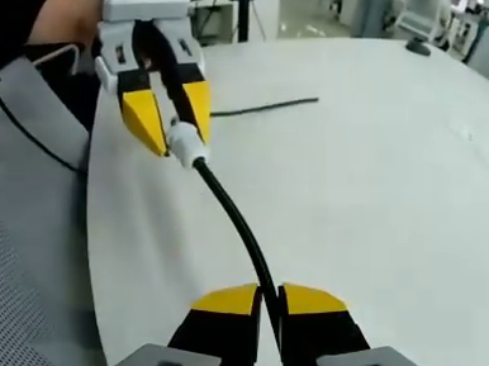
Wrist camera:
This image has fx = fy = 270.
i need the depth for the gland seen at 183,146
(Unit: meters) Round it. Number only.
0.16
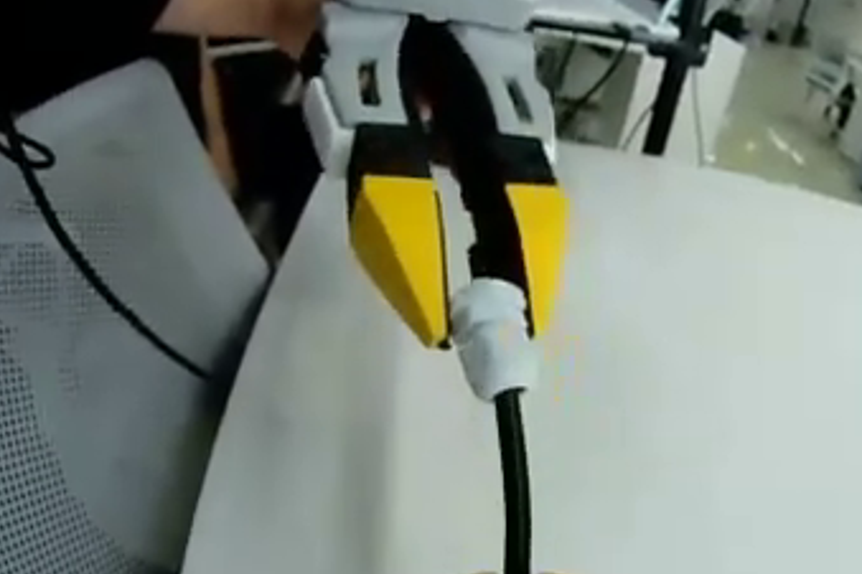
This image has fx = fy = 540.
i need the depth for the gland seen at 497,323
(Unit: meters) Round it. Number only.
0.14
